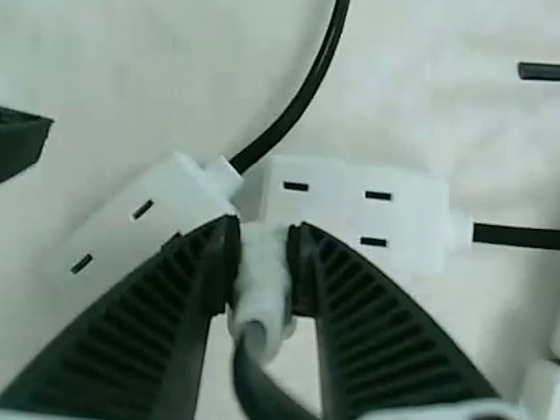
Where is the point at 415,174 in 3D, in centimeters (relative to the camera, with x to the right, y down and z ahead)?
(3.8, -1.0, 17.2)

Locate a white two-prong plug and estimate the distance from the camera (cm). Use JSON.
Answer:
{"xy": [262, 296], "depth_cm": 12.0}

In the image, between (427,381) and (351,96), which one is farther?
(351,96)

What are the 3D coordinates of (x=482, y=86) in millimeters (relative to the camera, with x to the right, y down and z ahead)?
(60, -37, 178)

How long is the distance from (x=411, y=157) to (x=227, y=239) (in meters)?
0.074

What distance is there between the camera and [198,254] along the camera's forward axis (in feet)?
0.409

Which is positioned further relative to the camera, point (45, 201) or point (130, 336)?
point (45, 201)

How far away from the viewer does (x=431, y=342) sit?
0.096 meters

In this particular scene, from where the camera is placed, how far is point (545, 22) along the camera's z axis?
17.7cm

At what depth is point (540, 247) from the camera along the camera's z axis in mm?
160

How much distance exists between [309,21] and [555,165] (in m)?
0.084

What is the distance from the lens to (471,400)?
0.275ft

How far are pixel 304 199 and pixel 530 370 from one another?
0.075m

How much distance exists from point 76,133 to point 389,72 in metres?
0.098

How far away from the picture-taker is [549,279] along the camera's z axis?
0.171m

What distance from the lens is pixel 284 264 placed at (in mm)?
130

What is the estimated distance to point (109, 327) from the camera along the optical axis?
0.099 metres
